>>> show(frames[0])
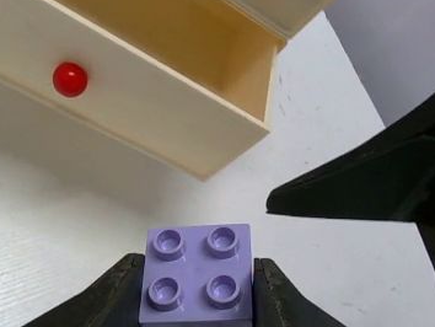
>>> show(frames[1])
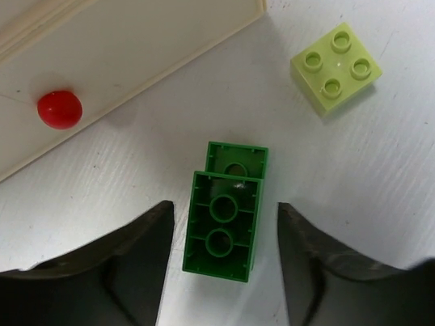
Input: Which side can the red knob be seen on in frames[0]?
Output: left
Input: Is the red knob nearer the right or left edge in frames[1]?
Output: left
